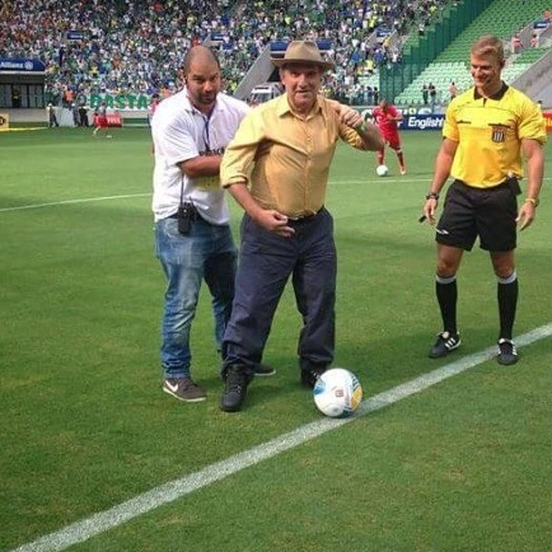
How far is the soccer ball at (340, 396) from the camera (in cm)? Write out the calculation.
Edges: (337, 367), (337, 418)
Actual size: about 28.3 cm
Apparent size = 418 - 367 = 51 px
Focal length: about 890 px
Distance from the camera = focal length * actual size / apparent size = 890 * 28.3 / 51 = 493.9 cm
